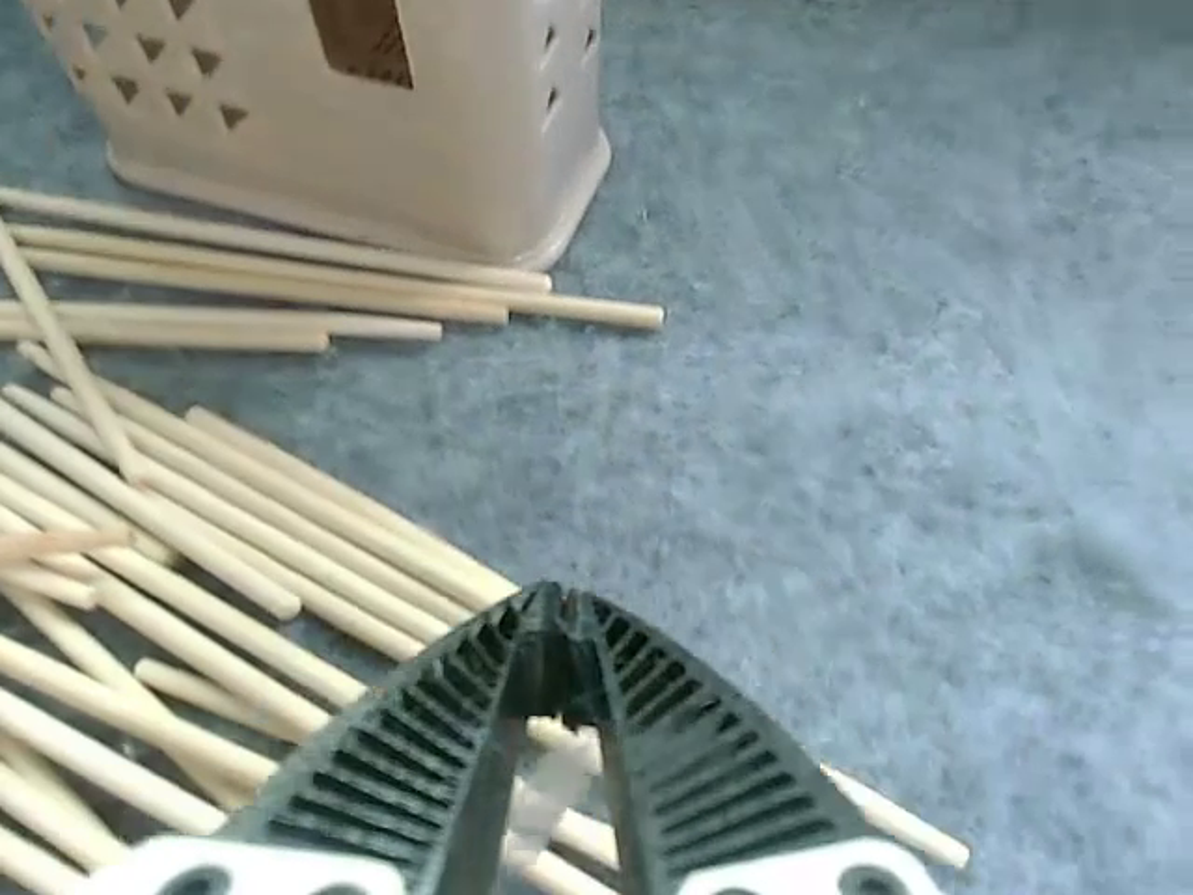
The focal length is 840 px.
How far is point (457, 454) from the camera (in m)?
0.20
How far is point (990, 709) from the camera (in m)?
0.17
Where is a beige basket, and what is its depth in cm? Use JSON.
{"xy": [424, 125], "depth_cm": 19.6}
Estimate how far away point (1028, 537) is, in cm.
19.5
